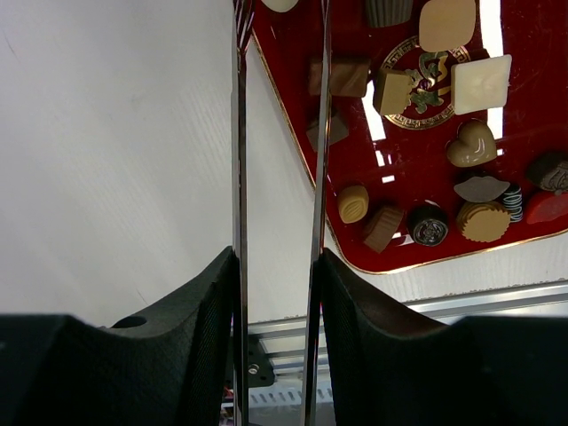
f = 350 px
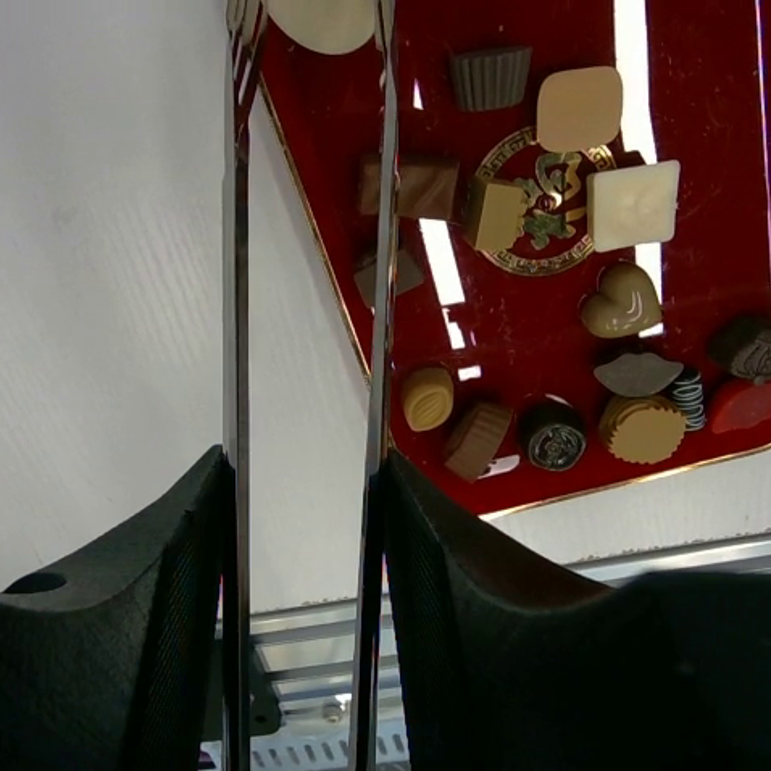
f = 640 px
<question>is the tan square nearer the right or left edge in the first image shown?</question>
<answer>right</answer>
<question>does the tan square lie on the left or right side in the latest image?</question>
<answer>right</answer>
